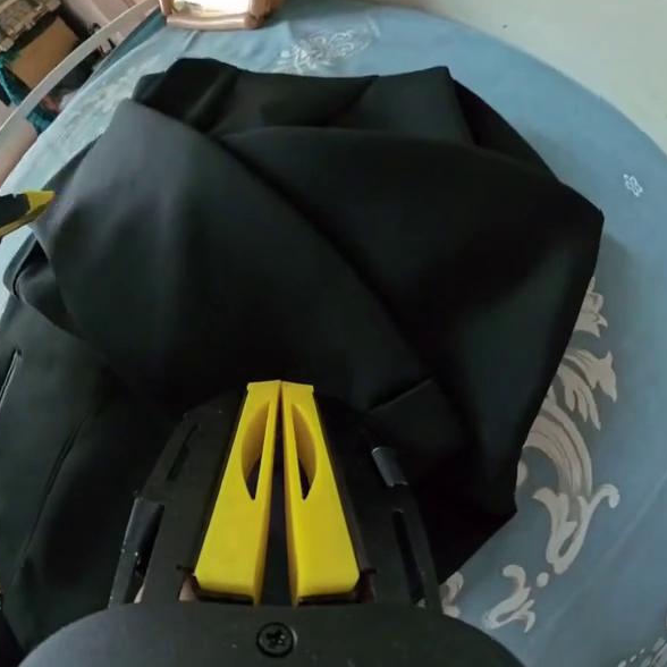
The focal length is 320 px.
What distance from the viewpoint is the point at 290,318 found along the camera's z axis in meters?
0.25

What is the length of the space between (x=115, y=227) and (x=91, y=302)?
92mm

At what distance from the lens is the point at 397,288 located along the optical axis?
0.820 ft

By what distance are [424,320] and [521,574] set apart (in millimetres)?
244

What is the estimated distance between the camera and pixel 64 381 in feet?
1.08

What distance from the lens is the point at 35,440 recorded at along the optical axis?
0.31 m

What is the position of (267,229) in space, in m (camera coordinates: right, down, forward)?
(-0.053, -0.088, 0.260)

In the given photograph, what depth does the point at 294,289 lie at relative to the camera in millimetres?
253

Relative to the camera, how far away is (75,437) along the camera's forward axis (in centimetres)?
29.7

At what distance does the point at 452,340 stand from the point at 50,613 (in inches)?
24.39

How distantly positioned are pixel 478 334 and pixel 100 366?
0.41 meters

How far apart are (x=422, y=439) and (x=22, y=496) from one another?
0.56 m

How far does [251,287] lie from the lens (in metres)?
0.26

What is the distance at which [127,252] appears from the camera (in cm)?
28.7

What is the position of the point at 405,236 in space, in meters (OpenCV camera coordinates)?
(0.058, -0.078, 0.252)

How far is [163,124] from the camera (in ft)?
1.02

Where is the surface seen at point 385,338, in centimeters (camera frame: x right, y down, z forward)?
(3.9, 0.3, 23.9)

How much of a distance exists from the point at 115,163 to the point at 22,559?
60.0cm
